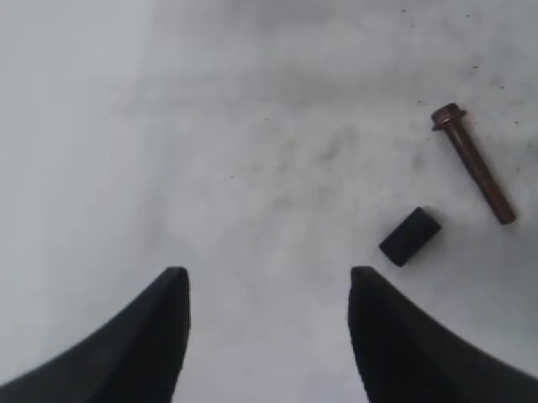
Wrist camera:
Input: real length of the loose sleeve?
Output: 34 millimetres
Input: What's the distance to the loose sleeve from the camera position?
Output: 238 millimetres
